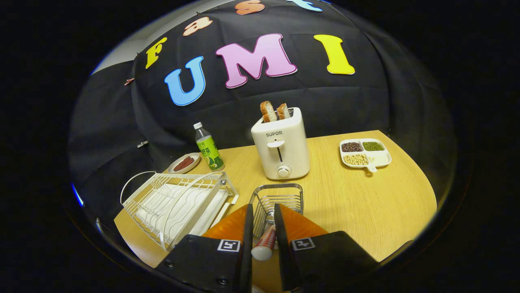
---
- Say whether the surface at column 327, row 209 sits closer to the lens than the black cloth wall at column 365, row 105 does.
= Yes
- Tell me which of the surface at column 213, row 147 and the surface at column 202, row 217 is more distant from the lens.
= surface at column 213, row 147
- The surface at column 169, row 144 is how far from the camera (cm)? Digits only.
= 83.4
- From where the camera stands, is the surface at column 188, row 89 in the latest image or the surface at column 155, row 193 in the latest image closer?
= surface at column 155, row 193 in the latest image
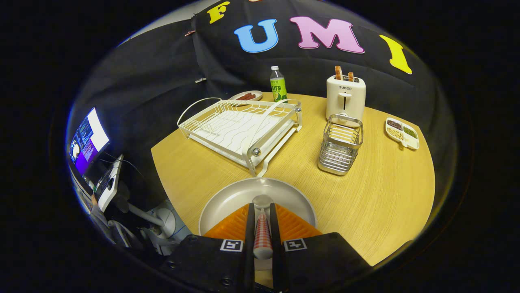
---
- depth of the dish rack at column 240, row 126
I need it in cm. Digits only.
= 45.7
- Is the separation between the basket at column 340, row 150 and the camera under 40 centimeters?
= Yes
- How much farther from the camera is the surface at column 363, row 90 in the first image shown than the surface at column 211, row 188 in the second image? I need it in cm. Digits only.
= 16.6
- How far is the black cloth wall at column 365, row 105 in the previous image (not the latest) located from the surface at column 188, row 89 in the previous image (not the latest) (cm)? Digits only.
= 95.8
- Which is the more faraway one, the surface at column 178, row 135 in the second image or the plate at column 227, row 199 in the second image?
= surface at column 178, row 135 in the second image
